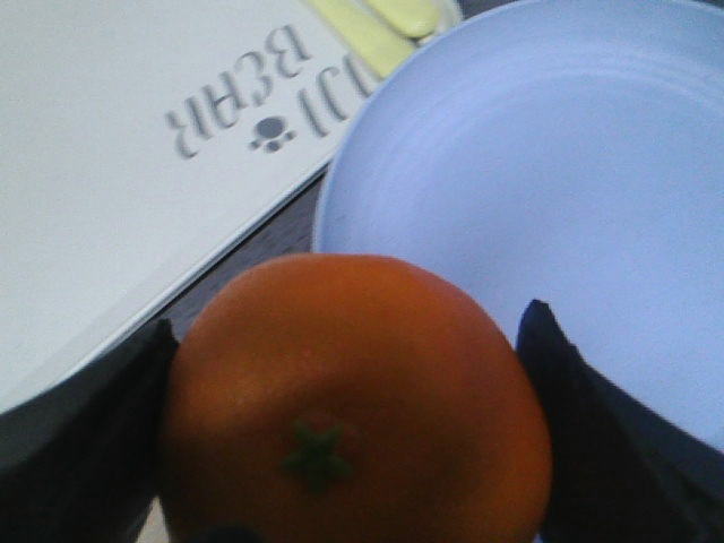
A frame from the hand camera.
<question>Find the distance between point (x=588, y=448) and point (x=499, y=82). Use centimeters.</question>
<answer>20</answer>
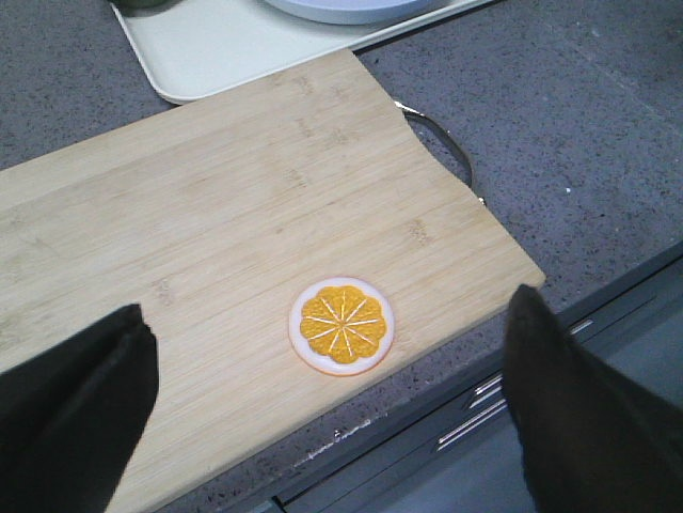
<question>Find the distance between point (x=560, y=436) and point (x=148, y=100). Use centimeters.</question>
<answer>40</answer>
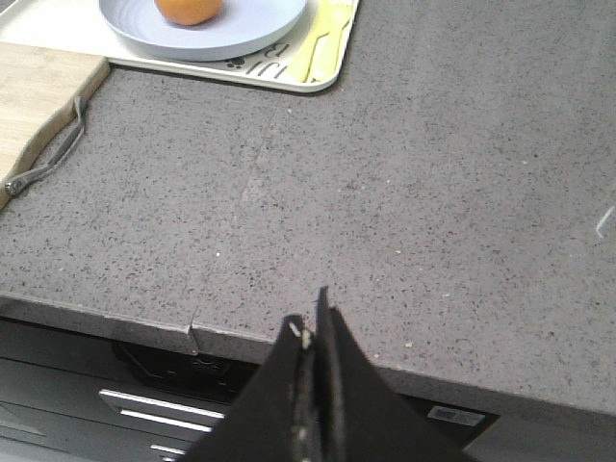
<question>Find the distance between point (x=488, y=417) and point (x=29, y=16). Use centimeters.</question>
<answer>60</answer>
